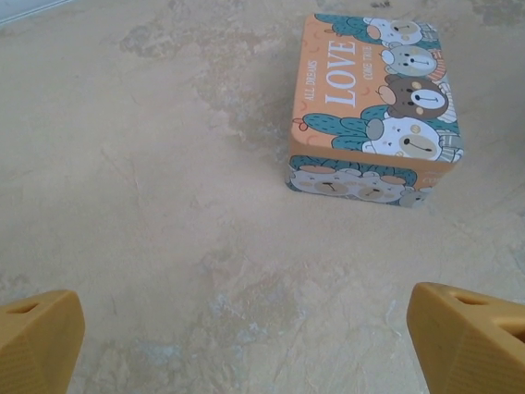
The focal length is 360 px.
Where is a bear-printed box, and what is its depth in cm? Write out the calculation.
Pixel: (376, 139)
Edge pixels: (294, 103), (457, 118)
Apparent span = sqrt((457 - 294)^2 + (118 - 103)^2) = 164 px
Real span ≈ 12.9 cm
Distance = focal length * real span / apparent span = 360 * 12.9 / 164 = 28.3 cm
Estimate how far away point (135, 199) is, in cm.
33.2
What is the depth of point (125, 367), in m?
0.254
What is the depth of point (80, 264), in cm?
29.8
